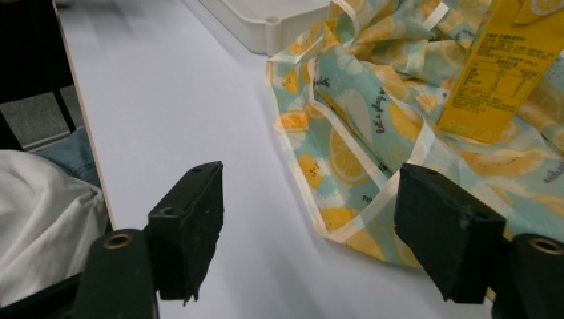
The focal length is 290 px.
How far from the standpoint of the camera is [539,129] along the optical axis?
8.46 inches

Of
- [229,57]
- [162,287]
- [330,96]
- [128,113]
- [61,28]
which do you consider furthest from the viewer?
[61,28]

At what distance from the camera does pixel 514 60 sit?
173 mm

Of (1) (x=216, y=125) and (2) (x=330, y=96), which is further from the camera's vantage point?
(1) (x=216, y=125)

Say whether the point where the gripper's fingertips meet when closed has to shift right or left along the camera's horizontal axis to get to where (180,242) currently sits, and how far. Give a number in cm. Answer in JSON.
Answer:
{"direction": "left", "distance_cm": 3.2}

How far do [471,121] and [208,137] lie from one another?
198 millimetres

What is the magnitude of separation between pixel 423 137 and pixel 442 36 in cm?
19.1

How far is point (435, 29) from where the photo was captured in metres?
0.278

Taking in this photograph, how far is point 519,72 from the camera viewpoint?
6.89 inches

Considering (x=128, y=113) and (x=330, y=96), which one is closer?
(x=330, y=96)

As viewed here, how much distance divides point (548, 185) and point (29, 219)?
39.4 cm

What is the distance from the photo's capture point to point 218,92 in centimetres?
26.8

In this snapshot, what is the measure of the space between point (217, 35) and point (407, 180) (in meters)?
0.312

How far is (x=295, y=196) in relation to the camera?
7.52 inches

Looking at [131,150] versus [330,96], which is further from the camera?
[131,150]

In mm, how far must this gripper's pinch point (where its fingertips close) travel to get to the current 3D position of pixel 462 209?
55

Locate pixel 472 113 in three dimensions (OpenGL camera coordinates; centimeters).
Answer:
(13.6, 3.3, -20.5)

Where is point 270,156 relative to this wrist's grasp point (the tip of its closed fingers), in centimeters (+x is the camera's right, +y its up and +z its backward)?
(-1.7, 0.9, -10.2)

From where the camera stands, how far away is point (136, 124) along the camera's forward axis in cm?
24.6

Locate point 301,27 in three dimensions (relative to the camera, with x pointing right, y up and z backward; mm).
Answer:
(20, 134, -293)

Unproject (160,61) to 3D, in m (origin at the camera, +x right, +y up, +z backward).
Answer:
(-0.130, 0.105, -0.308)

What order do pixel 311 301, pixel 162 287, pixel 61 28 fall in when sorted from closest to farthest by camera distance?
pixel 162 287
pixel 311 301
pixel 61 28

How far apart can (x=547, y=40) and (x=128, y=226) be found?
268mm

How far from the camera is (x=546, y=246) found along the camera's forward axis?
0.064 m

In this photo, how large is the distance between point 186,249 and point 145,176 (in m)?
0.161

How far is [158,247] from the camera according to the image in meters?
0.067

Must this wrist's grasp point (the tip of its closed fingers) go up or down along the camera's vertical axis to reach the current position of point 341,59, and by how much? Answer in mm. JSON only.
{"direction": "up", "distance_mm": 74}
